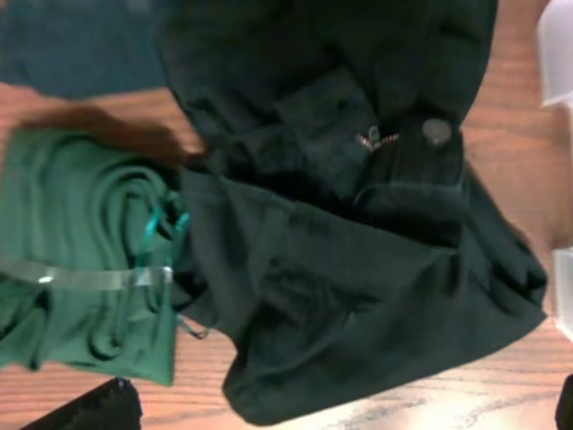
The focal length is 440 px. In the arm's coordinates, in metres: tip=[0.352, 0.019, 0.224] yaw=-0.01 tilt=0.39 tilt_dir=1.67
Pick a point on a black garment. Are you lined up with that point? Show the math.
Black garment: at (369, 281)
Spot straight below the gripper: (349, 282)
Error right in the image ≈ 0.012 m
Error up in the image ≈ 0.000 m
Image right, in the arm's axes = (cos(yaw), sin(yaw)) = (cos(-0.01), sin(-0.01)) = (1.000, -0.010)
Image up, in the arm's axes = (-sin(yaw), cos(yaw)) = (0.010, 1.000)
Move = error right × image right + error up × image up = 0.012 × (1.000, -0.010) + 0.000 × (0.010, 1.000) = (0.012, 0.000) m
Goal = tip + move = (0.352, 0.019) + (0.012, 0.000) = (0.364, 0.019) m
Length of the move = √(0.012² + 0.000²) = 0.012 m
Lined up (within 0.02 m)? 0.012 < 0.02, so yes
